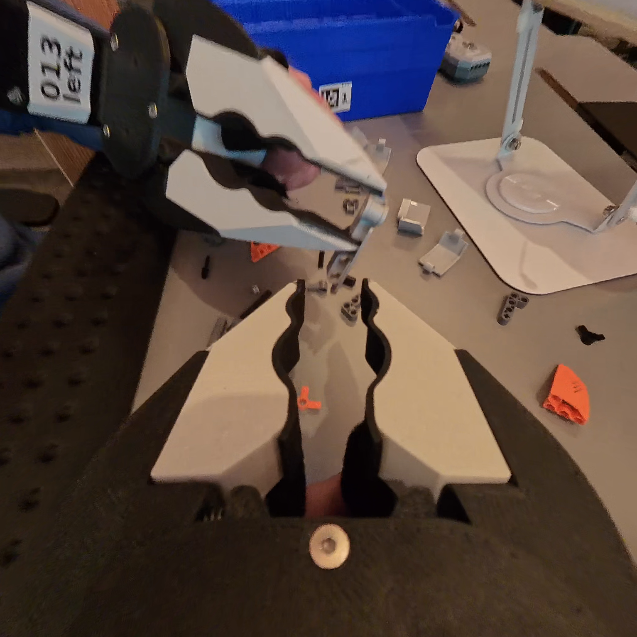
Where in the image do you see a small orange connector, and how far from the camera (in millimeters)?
[308,402], 216 millimeters

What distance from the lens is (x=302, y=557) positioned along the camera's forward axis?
49 mm

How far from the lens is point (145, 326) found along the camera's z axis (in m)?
0.247

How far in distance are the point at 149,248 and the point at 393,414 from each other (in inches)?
10.49

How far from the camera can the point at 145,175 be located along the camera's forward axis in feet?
0.566

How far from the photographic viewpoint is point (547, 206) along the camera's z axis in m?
0.316

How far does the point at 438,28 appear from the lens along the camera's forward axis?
1.171ft

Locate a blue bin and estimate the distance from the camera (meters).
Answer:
(344, 25), 0.329 meters

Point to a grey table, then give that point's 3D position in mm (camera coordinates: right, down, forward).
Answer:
(521, 365), at (147, 34, 234)

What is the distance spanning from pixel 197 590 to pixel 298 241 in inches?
4.36

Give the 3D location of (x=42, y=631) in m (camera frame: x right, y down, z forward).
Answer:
(-0.036, 0.041, 0.046)

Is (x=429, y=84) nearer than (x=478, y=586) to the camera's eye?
No

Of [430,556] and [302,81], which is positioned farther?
[302,81]

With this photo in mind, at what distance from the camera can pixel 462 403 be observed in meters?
0.076

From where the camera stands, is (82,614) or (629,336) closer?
(82,614)

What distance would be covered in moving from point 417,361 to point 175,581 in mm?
67

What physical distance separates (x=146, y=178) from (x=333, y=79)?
29.8 centimetres

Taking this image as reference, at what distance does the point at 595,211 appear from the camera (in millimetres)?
321

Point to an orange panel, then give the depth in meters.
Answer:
[567, 393], 0.208 meters

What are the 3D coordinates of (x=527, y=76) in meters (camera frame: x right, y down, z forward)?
(0.196, -0.227, 0.302)

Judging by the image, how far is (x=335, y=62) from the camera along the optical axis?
1.168ft
